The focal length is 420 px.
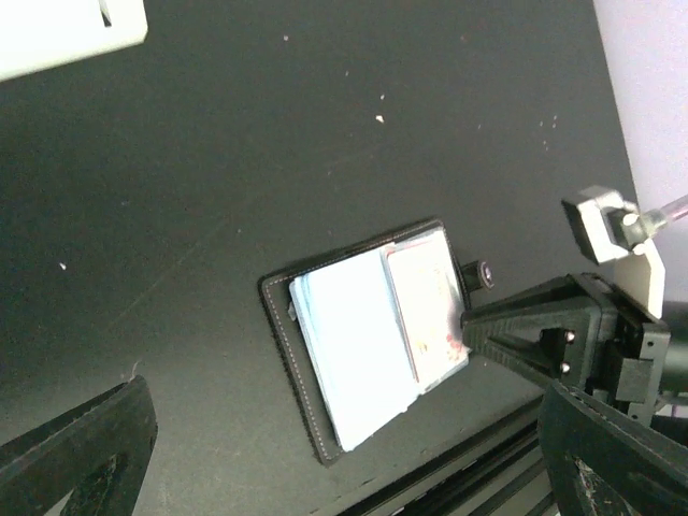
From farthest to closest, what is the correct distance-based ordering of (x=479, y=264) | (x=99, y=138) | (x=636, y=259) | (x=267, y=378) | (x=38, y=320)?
1. (x=479, y=264)
2. (x=636, y=259)
3. (x=267, y=378)
4. (x=99, y=138)
5. (x=38, y=320)

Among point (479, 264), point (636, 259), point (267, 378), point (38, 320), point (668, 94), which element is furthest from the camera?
point (668, 94)

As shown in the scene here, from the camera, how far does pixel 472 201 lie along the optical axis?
34.1 centimetres

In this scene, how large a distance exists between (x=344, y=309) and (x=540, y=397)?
0.780 feet

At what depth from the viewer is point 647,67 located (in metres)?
0.635

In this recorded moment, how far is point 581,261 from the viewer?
0.447m

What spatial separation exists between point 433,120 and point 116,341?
266 millimetres

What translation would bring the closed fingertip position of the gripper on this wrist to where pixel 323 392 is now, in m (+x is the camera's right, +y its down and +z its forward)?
(-0.012, 0.036, 0.126)

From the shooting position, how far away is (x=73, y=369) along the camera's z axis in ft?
0.528

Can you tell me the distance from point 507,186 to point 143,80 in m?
0.303

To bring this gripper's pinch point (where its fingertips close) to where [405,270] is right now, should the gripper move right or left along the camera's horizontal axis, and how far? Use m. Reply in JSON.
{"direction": "right", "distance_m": 0.038}

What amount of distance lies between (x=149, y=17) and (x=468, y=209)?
0.246 meters

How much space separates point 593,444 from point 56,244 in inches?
7.28

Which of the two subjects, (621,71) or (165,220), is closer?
(165,220)

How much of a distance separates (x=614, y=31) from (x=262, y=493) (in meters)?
0.815

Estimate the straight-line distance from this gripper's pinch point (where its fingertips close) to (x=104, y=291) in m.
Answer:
0.126

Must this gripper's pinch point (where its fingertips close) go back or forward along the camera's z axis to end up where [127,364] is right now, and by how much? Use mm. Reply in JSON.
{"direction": "forward", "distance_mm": 77}

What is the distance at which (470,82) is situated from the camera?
369 millimetres

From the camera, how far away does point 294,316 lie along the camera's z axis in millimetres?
220

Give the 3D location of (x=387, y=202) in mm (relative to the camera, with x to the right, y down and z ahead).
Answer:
(28, -39, 280)

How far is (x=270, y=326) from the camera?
0.215 metres

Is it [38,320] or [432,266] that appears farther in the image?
[432,266]

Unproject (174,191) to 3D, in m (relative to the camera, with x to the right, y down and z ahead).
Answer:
(-0.079, -0.032, 0.195)

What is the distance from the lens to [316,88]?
258 mm

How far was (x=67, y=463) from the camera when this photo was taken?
66mm

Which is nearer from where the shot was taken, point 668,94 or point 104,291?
point 104,291

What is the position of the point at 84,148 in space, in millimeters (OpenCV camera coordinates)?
(-109, -47, 174)
